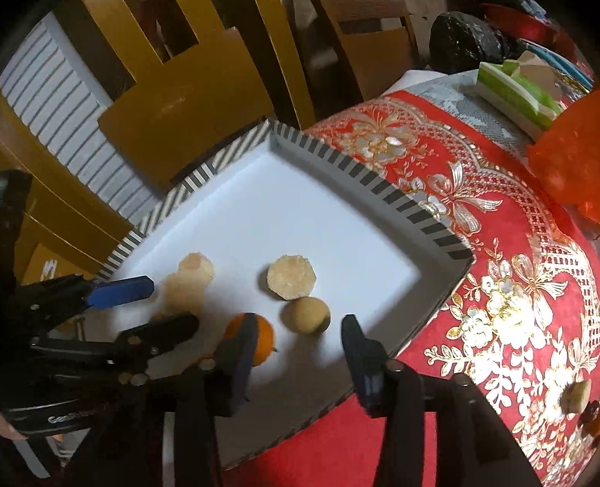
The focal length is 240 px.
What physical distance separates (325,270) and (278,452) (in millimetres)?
137

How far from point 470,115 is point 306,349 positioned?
354 mm

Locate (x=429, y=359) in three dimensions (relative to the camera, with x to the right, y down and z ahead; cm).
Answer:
(8.5, 7.4, 12.2)

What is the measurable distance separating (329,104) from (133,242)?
75.3cm

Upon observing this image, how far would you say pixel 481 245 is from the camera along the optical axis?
146mm

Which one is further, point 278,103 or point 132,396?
point 278,103

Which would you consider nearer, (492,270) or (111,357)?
(111,357)

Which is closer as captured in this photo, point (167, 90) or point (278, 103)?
point (167, 90)

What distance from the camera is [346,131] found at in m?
0.240

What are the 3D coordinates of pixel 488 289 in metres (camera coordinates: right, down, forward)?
(0.140, 0.031, 0.130)

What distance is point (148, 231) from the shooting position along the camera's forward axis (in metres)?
0.207

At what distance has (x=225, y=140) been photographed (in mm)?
622

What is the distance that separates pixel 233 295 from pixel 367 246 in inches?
4.28

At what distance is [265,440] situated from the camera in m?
0.115

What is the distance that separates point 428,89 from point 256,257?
0.364 meters

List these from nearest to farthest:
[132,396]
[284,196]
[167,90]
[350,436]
1. [132,396]
2. [350,436]
3. [284,196]
4. [167,90]

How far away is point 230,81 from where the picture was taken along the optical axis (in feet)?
1.469

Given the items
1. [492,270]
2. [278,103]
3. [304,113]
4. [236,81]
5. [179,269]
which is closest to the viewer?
[492,270]

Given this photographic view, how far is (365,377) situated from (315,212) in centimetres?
14.3

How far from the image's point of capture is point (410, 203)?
138 mm

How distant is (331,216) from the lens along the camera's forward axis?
187mm

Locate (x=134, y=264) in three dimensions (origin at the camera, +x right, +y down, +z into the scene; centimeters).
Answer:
(-18.7, 2.1, 21.6)

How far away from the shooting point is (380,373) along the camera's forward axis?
70 millimetres
